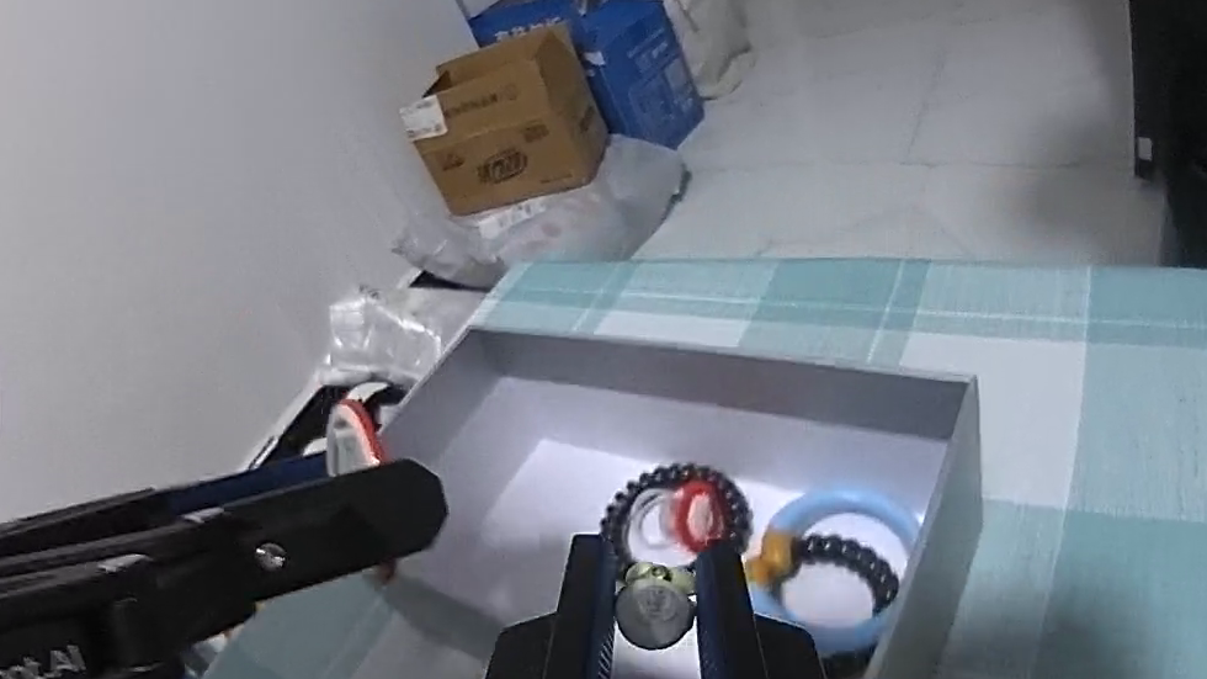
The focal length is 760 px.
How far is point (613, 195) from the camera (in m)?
1.164
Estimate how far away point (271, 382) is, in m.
1.054
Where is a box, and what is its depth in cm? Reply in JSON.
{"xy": [504, 127], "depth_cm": 110.9}
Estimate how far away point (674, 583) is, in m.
0.118
